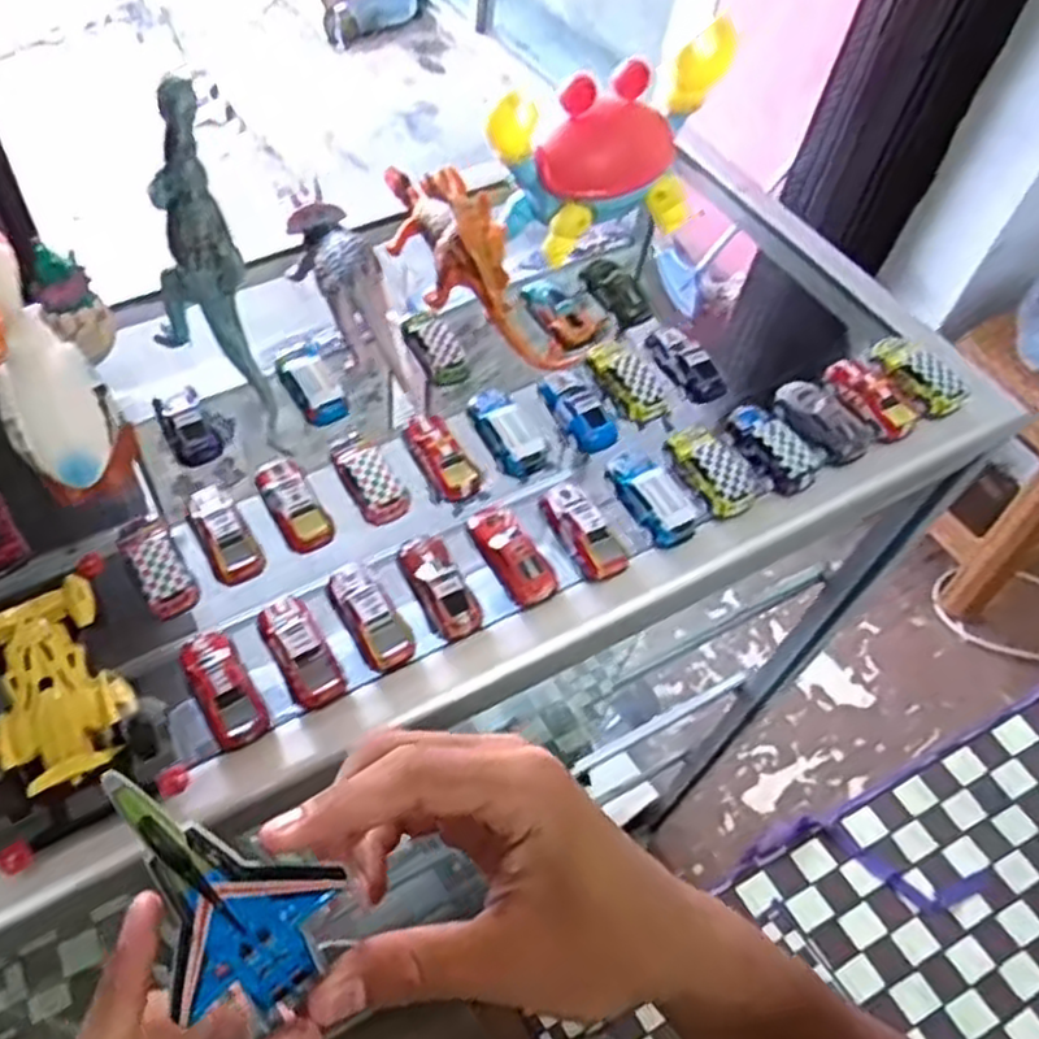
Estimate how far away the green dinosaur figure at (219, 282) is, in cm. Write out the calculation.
Endpoints: (185, 77), (274, 449)
True size ≈ 23.5 cm
Size in the image = √((274 - 185)² + (449 - 77)²) = 382 px
Focal length ≈ 900 px
Distance from the camera = focal length · true size / size in the image = 900 · 23.5 / 382 = 55.4 cm
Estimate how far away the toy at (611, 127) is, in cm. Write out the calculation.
Endpoints: (487, 140), (737, 48)
True size ≈ 19.0 cm
Size in the image = √((737 - 487)² + (140 - 48)²) = 266 px
Distance from the camera = focal length · true size / size in the image = 900 · 19.0 / 266 = 64.3 cm
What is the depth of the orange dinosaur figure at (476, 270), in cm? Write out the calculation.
Endpoints: (427, 174), (541, 370)
True size ≈ 15.5 cm
Size in the image = √((541 - 427)² + (370 - 174)²) = 227 px
Distance from the camera = focal length · true size / size in the image = 900 · 15.5 / 227 = 61.5 cm
